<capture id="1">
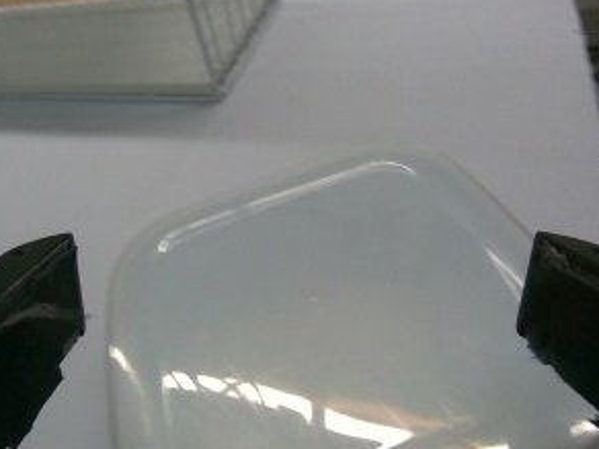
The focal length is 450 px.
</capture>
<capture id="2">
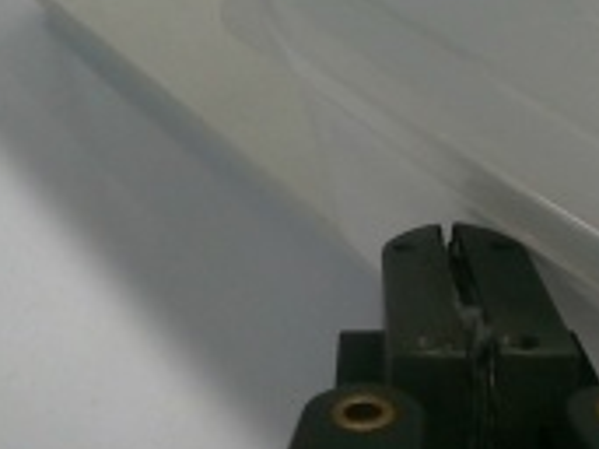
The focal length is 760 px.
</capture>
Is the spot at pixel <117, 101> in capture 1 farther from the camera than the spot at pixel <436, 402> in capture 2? yes
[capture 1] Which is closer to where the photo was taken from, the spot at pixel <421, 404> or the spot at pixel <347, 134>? the spot at pixel <421, 404>
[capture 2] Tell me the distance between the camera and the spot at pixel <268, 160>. 0.195 m
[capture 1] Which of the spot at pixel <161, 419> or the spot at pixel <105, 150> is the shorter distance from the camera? the spot at pixel <161, 419>
